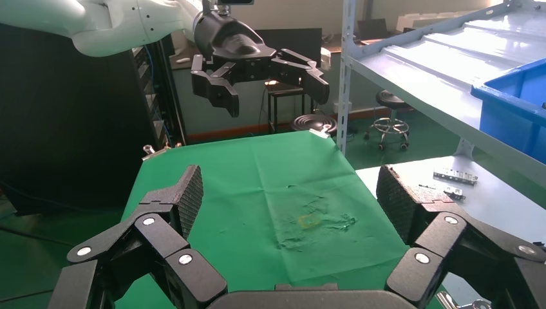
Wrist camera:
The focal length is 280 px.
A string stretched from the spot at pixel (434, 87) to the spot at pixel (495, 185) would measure 545 mm.
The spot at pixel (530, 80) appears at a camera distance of 344 mm.
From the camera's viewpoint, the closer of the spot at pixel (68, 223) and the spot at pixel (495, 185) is the spot at pixel (495, 185).
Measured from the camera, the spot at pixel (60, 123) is 1514 mm away.
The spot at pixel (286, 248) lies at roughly 552 mm from the camera.
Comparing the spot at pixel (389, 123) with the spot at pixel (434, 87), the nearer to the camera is the spot at pixel (434, 87).
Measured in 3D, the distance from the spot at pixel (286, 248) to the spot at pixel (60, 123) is 1571 mm.
